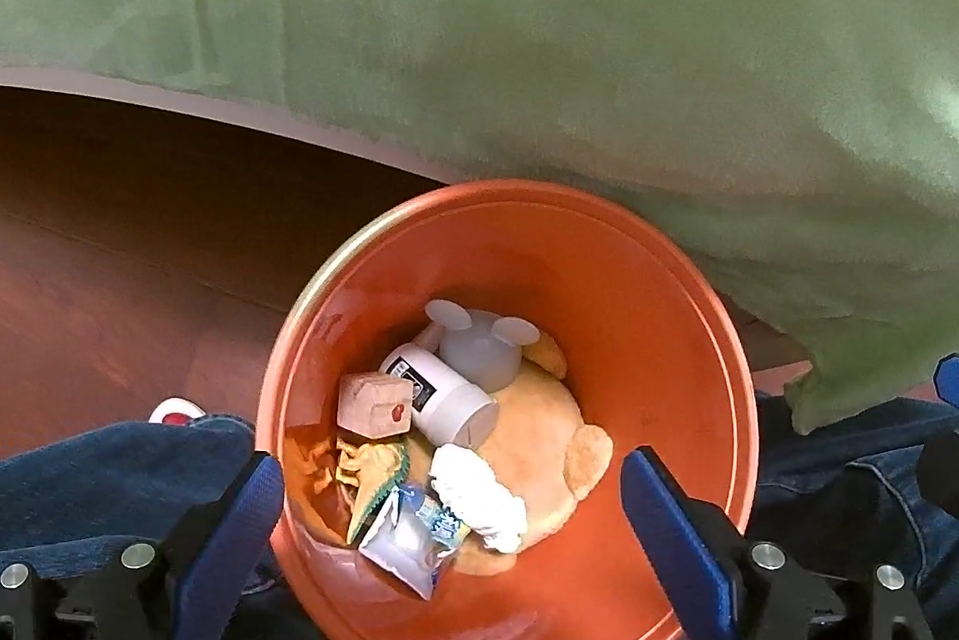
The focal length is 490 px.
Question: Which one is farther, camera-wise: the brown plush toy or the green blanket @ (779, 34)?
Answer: brown plush toy

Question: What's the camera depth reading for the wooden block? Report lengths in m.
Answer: 0.297

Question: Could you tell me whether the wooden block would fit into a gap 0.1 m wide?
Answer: Yes

